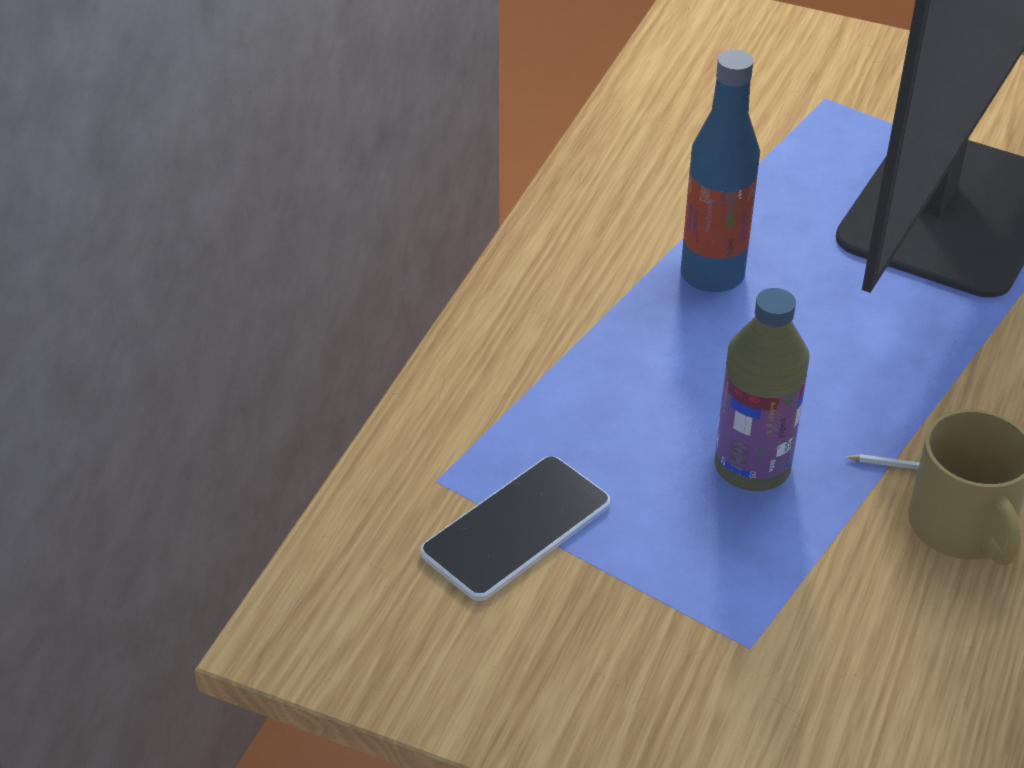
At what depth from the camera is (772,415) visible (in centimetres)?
136.3

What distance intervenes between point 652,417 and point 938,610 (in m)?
0.293

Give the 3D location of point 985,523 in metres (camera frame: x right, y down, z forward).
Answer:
(0.363, 0.107, 1.342)

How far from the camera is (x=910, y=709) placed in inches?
49.92

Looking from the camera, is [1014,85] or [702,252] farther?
[1014,85]

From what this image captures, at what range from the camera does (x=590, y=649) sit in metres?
1.306

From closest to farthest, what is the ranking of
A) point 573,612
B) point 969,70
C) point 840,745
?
1. point 840,745
2. point 573,612
3. point 969,70

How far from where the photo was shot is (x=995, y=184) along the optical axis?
170.5 centimetres

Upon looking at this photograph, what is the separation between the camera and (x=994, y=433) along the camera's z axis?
54.33 inches

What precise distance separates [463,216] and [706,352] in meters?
0.748

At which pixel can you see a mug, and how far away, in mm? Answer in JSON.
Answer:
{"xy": [965, 505], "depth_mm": 1332}

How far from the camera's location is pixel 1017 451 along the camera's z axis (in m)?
1.369

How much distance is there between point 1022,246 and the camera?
1636mm

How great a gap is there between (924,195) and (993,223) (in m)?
0.184

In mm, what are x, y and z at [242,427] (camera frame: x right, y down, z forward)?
(-275, 44, 1782)

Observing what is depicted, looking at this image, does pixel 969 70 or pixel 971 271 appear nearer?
pixel 969 70

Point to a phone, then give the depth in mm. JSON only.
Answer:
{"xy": [514, 528], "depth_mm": 1382}

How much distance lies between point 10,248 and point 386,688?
432 millimetres

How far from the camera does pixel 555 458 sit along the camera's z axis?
4.715 ft
